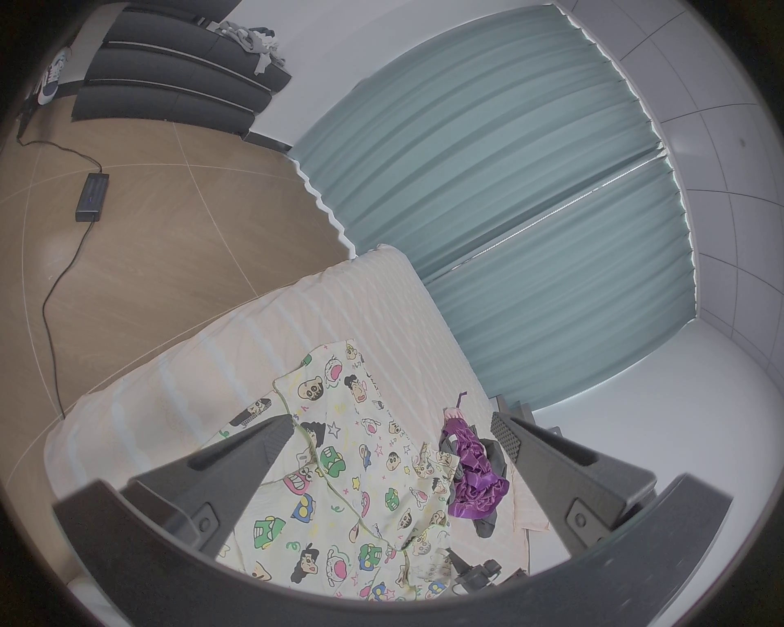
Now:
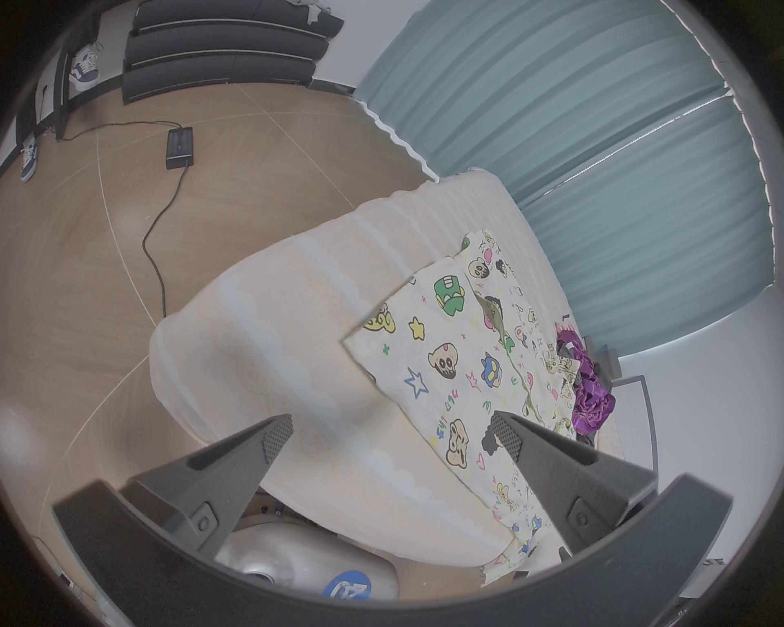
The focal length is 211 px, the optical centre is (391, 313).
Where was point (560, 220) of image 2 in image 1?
[467, 293]
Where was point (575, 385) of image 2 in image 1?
[455, 480]
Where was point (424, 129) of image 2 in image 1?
[348, 197]
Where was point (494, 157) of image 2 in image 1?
[409, 231]
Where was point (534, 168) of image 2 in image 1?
[444, 244]
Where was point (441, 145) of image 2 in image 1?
[361, 214]
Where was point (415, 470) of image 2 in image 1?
out of view
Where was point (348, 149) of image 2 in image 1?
[261, 214]
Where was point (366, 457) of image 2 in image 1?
out of view
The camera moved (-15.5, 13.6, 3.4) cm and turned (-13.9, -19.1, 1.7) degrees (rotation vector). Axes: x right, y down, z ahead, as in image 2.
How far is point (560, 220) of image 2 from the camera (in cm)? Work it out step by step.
In image 1: (467, 293)
Lens distortion: too large to triangulate
Depth ≈ 117.1 cm
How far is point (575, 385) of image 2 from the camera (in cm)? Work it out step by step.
In image 1: (455, 480)
Lens distortion: too large to triangulate
Depth ≈ 46.1 cm
